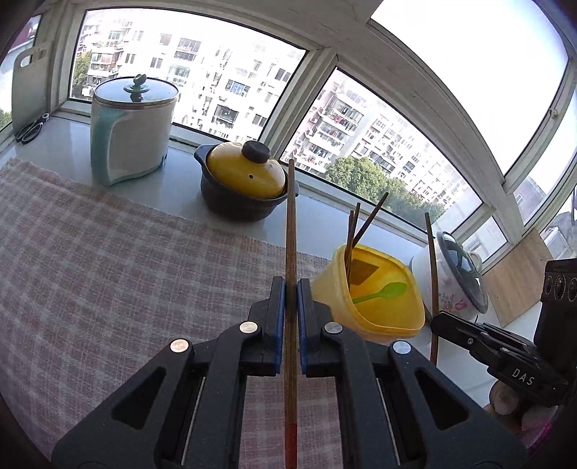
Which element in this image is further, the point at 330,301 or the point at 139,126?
the point at 139,126

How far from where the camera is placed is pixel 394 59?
312mm

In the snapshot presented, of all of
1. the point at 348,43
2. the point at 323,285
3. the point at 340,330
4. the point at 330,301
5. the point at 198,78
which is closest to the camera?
the point at 340,330

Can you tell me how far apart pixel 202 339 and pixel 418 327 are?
0.267 metres

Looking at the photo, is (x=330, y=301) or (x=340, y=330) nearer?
(x=340, y=330)

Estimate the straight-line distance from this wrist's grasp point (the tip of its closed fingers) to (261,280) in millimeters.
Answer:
213

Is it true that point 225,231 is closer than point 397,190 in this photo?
Yes

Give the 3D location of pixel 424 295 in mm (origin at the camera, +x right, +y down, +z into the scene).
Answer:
(333, 167, 457)

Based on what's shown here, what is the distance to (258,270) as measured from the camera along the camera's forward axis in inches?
13.60

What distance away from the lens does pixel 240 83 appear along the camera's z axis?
1.349ft

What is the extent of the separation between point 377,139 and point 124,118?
562 mm

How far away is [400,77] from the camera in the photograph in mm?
341

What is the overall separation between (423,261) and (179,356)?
0.584 m

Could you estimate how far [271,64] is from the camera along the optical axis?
0.383m

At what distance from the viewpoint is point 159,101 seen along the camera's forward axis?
10.26 inches

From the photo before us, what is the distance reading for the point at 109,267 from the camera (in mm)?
220

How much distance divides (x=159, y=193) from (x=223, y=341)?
35.7 cm

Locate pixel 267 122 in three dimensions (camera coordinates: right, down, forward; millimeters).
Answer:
(-50, -246, 479)

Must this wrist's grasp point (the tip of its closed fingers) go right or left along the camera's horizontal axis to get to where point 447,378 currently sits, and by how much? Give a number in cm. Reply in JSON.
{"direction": "right", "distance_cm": 5.3}

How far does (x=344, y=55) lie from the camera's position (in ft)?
1.074

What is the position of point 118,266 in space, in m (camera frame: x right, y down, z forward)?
(-0.227, 0.052, 0.228)

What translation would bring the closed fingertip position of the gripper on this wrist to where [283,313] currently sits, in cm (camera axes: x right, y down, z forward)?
(-0.2, 0.4, -3.6)

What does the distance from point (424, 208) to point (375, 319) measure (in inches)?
23.37

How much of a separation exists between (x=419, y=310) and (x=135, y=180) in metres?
0.502

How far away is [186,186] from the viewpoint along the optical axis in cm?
38.9

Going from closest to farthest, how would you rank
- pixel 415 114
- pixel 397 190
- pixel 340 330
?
pixel 340 330
pixel 415 114
pixel 397 190

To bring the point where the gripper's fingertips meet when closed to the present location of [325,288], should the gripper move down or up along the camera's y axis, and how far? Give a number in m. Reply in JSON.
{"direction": "down", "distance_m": 0.033}
